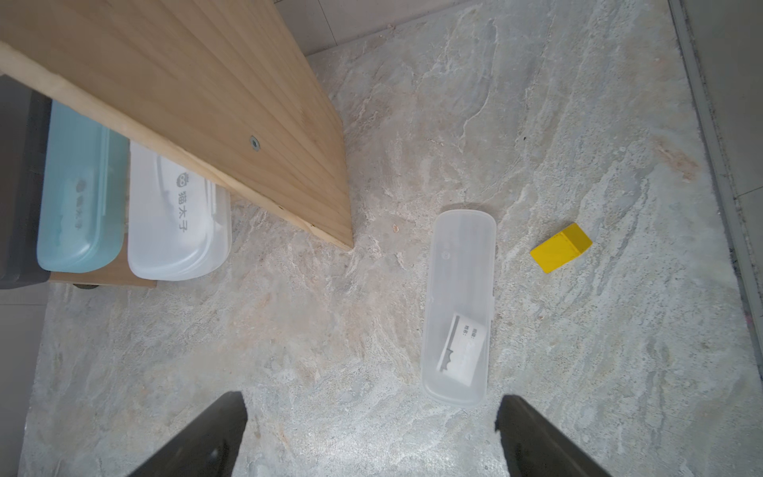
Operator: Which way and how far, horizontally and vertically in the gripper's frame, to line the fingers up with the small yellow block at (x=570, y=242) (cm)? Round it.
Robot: right: 21 centimetres and down: 3 centimetres
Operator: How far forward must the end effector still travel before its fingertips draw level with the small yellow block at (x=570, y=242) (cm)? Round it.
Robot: ~20 centimetres
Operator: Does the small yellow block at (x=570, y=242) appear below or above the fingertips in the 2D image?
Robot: above
